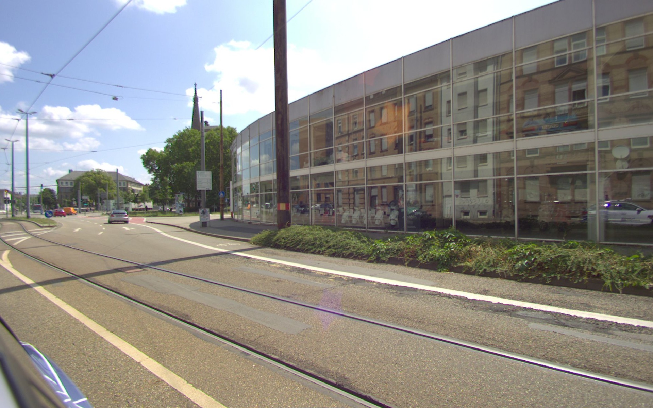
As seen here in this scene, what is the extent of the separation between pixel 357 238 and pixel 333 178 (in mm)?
7153

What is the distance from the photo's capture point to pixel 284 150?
26.1 metres

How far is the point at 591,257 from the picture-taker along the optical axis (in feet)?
19.2

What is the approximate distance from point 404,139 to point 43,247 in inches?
575

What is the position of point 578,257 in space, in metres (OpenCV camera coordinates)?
(4.56, 0.94, 6.02)

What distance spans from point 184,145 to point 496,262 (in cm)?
8185

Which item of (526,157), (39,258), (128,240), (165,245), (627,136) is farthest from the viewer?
(128,240)

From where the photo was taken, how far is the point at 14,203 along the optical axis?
202ft

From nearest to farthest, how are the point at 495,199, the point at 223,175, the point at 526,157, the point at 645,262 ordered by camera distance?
the point at 645,262 → the point at 526,157 → the point at 495,199 → the point at 223,175

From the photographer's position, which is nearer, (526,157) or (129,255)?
(129,255)

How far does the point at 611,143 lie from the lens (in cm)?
972

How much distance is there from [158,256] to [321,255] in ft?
16.0

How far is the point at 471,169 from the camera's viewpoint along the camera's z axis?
12922 millimetres

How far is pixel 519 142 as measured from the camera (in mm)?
10734

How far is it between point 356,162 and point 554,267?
33.4 feet

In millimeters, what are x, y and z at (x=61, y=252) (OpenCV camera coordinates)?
(-8782, 1614, 11437)

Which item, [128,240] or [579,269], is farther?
[128,240]

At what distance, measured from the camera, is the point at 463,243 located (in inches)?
300

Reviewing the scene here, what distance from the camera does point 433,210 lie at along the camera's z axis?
17.9 meters

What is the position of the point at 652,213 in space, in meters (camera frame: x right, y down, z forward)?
(19.50, 0.60, 19.99)

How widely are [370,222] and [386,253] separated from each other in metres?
7.50

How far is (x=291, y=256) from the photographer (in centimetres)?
984

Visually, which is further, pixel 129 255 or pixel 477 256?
pixel 129 255
